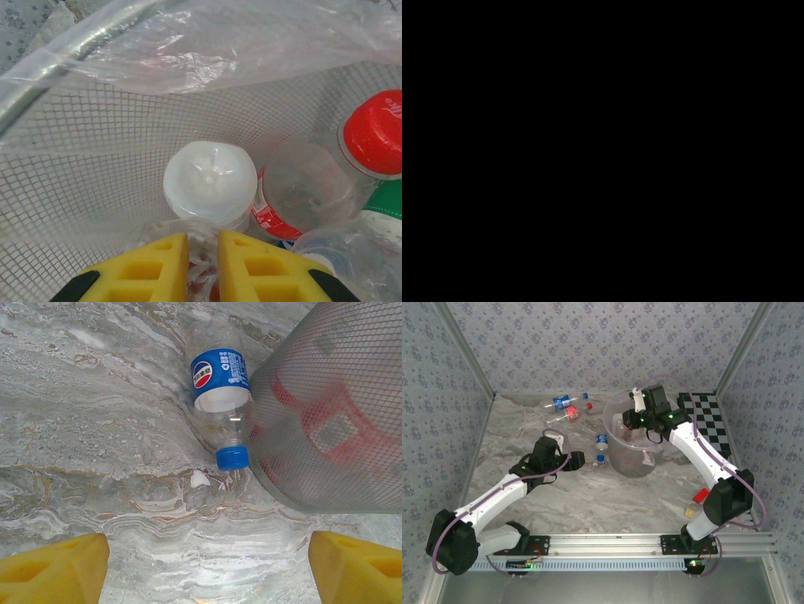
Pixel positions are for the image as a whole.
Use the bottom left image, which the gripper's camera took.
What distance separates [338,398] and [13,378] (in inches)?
10.41

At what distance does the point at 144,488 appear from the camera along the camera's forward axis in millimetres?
226

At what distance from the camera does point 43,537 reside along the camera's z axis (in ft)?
0.600

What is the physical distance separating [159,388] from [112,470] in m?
0.101

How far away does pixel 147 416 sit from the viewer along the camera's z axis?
0.248m

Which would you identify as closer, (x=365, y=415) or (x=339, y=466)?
(x=365, y=415)

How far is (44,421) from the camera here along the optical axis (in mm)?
205

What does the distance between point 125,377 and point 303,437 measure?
0.183 m

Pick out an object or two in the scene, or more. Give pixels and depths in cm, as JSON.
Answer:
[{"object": "blue cap", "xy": [232, 458], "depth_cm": 23.0}, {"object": "blue-labelled bottle", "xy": [219, 374], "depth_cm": 23.4}]

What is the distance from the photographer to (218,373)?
0.234m

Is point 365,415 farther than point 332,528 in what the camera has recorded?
No

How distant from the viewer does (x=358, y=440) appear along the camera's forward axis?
0.182 metres

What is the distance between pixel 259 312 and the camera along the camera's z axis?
1.244 ft

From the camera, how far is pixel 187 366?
0.288 m

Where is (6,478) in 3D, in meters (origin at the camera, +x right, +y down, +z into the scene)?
(-0.149, 0.019, 0.183)

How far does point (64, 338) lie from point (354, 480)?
0.291 m

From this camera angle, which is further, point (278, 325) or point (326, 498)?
point (278, 325)

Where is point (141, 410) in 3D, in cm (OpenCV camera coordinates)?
(-6.3, -4.3, 24.7)
